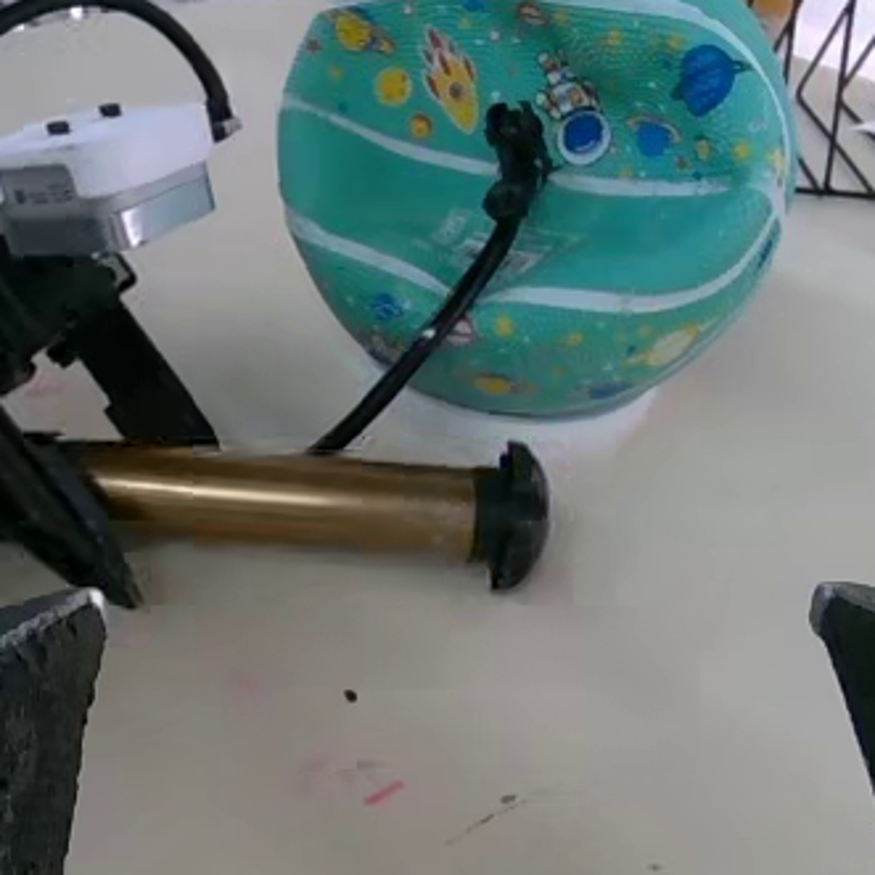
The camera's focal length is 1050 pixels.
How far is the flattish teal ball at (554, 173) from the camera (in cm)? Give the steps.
Real size ≈ 16.9 cm
Endpoints: (281, 173), (791, 173)
Size in pixels = 791 − 281 = 510 px
Depth = focal length × real size ÷ size in pixels = 1050 × 16.9 ÷ 510 = 34.8 cm
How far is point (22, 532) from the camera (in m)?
0.309
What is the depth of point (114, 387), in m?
0.346
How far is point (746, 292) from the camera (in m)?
0.331
